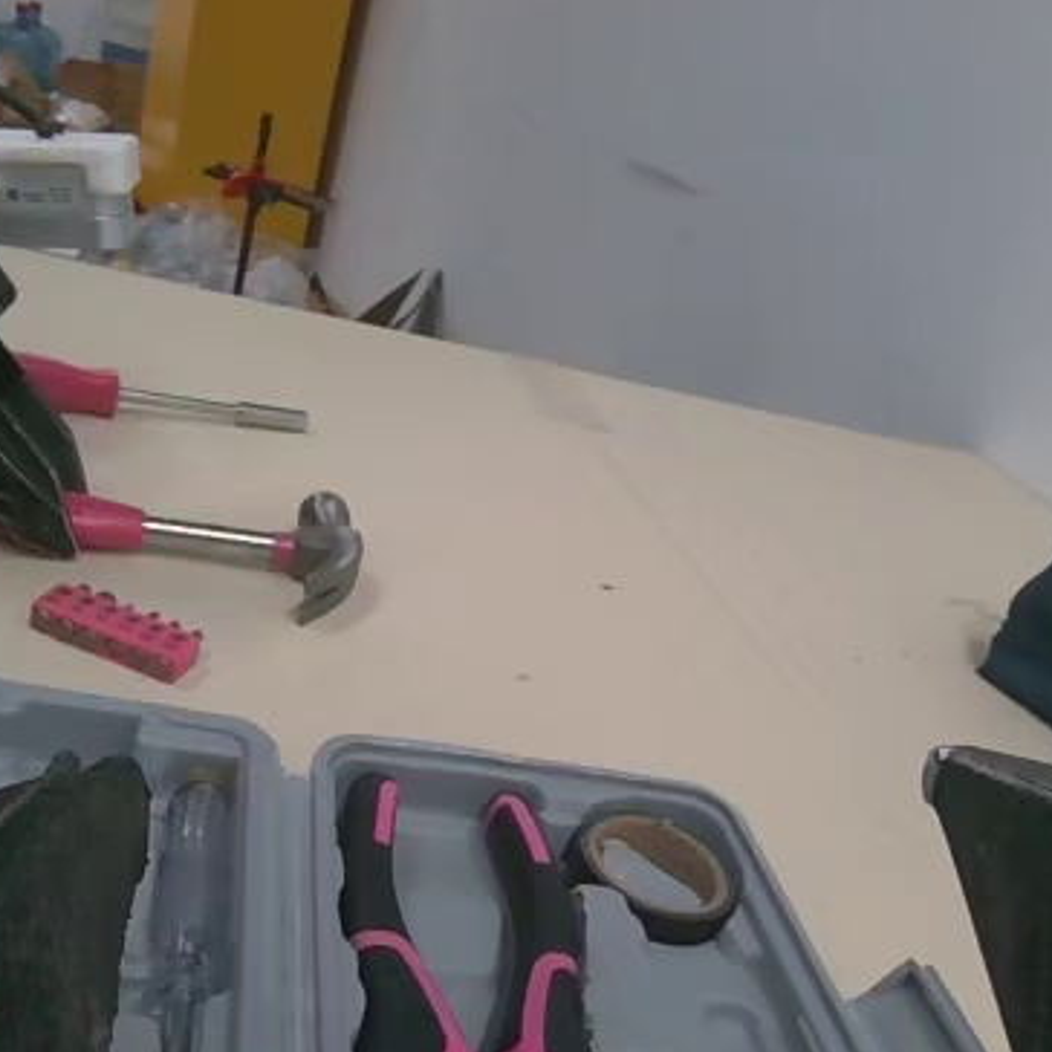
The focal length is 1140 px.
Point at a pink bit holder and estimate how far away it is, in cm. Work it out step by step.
Location: (91, 619)
Edge pixels: (41, 598), (194, 661)
Size in pixels = sqrt((194 - 41)^2 + (661 - 598)^2) = 165 px
Real size: about 4.8 cm
Distance from the camera = focal length * real size / size in pixels = 1140 * 4.8 / 165 = 33.2 cm
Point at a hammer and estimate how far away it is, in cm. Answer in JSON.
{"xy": [322, 550], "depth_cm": 38.9}
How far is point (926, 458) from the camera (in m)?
0.816
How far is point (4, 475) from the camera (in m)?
0.349
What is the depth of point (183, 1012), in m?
0.214
